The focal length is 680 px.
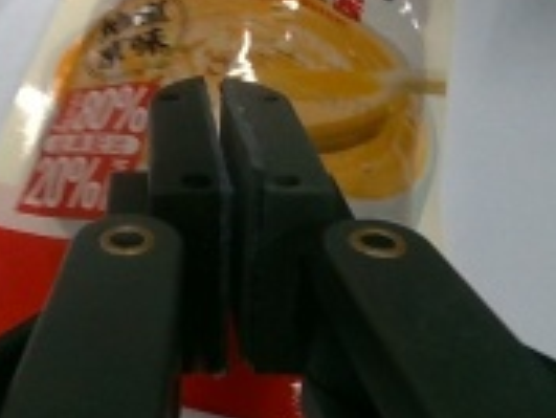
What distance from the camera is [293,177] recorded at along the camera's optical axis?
83mm

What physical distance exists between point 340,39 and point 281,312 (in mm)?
77

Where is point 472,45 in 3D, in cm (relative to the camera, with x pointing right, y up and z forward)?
(4.7, 4.0, 17.4)

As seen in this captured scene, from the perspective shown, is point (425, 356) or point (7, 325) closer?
point (425, 356)

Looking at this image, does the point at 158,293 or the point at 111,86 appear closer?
the point at 158,293

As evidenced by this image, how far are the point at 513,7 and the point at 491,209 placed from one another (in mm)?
61

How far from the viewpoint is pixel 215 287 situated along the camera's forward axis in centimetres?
8.3

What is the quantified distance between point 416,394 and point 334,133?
0.256 feet

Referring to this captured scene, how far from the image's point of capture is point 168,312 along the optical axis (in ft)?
0.21

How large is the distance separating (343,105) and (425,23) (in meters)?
0.04

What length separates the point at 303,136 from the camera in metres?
0.09

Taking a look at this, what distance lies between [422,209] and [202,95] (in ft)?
0.19

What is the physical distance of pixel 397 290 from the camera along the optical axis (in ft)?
0.23

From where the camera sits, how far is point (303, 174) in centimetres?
8.3

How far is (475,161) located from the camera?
158 millimetres

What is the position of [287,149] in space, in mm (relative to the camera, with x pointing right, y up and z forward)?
(1, 8, 89)

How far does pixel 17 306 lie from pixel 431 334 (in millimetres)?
78

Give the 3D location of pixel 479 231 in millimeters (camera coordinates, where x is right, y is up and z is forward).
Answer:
(40, -4, 150)

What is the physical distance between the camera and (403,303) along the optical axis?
69 mm

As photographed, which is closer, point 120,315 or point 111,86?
point 120,315

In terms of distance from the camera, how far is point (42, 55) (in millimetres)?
147
